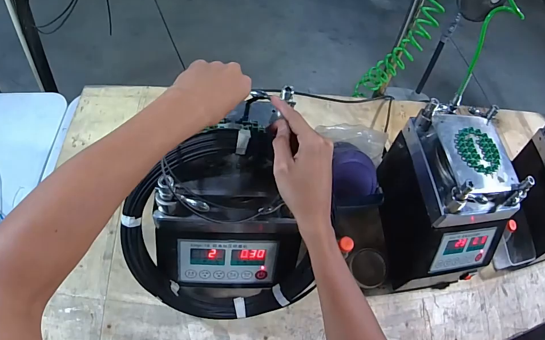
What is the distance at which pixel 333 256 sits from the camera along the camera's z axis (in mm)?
402

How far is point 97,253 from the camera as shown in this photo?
0.628m

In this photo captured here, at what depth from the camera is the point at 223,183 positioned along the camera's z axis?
472 mm

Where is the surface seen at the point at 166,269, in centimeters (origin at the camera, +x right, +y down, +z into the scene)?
(-15.9, 15.9, 51.6)

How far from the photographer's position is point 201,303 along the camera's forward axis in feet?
1.698

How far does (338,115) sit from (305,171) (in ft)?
1.947

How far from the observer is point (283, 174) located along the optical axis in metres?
0.405

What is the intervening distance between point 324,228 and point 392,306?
40.6 cm

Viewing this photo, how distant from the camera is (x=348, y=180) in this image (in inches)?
27.89

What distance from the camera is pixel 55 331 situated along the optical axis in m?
0.524

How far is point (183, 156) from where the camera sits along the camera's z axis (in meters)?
0.428

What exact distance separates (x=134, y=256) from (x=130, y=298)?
0.186 metres

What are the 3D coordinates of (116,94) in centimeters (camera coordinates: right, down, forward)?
(-42.5, -20.7, 88.3)

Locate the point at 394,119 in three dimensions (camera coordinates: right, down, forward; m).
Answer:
(0.362, -0.138, 0.977)

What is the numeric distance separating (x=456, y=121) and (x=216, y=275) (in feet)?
1.686

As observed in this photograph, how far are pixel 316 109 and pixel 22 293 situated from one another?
0.859 meters

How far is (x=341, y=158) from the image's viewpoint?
69.7 cm
